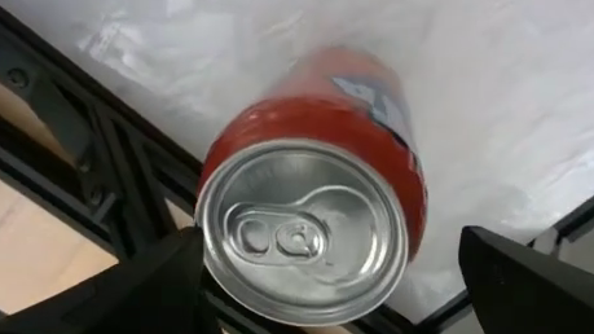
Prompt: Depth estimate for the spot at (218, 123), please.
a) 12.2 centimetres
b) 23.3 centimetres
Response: b) 23.3 centimetres

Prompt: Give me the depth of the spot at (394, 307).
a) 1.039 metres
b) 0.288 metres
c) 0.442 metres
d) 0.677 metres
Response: b) 0.288 metres

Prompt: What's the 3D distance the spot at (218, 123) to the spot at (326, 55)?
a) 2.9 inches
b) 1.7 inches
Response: a) 2.9 inches

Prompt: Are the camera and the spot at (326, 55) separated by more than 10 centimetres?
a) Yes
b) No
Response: a) Yes

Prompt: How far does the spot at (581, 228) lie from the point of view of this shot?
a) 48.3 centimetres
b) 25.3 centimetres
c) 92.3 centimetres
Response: b) 25.3 centimetres

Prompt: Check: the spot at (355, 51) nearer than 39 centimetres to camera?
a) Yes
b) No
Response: a) Yes

